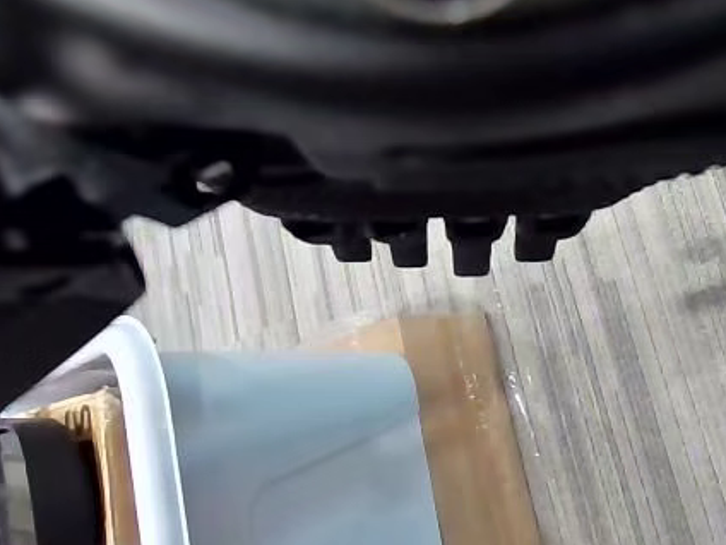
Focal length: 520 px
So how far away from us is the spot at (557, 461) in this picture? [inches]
29.0
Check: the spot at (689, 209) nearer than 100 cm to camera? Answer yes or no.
Yes
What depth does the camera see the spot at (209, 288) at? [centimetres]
132.5
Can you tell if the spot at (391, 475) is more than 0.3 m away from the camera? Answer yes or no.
Yes
